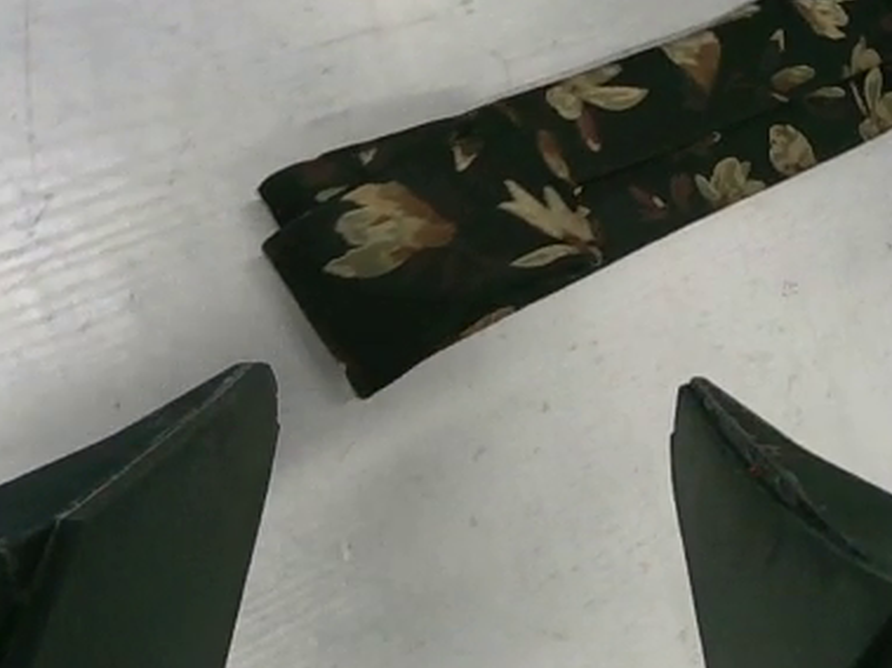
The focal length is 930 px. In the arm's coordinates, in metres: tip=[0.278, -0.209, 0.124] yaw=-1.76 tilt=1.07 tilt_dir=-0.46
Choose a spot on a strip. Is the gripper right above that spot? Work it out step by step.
Strip: pixel (420, 234)
Where the gripper would land: (306, 391)
Gap right in the image ≈ 0.014 m
Gap up in the image ≈ 0.037 m
Image right, in the arm's axes = (cos(yaw), sin(yaw)) = (cos(-1.76), sin(-1.76)) = (-0.188, -0.982)
Image up, in the arm's axes = (-sin(yaw), cos(yaw)) = (0.982, -0.188)
Move = gap right * image right + gap up * image up = 0.014 * (-0.188, -0.982) + 0.037 * (0.982, -0.188) = (0.034, -0.021) m
New position = tip + move = (0.278, -0.209) + (0.034, -0.021) = (0.312, -0.230) m
Length of the move = sqrt(0.034^2 + (-0.021)^2) = 0.040 m
Lined up (within 0.02 m)? 0.040 >= 0.02, so no
